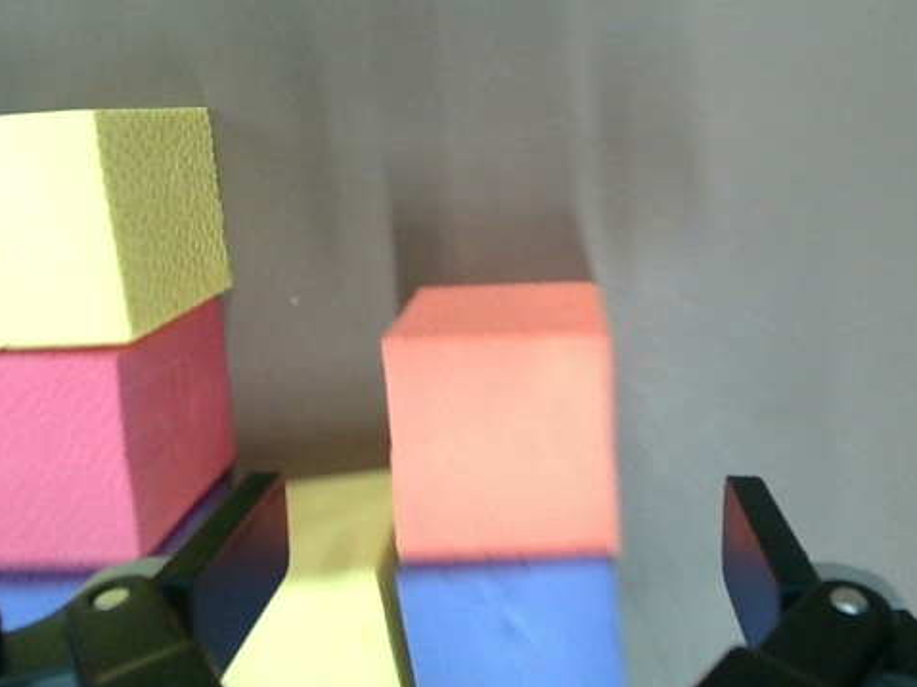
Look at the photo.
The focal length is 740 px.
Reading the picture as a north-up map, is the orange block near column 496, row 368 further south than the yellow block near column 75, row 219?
Yes.
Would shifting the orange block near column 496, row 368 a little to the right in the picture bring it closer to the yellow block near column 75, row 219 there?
No.
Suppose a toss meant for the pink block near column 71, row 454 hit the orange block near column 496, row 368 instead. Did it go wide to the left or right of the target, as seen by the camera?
Right.
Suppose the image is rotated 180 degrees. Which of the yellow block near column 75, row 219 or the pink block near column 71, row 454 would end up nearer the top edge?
The pink block.
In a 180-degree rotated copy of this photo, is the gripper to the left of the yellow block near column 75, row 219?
Yes.
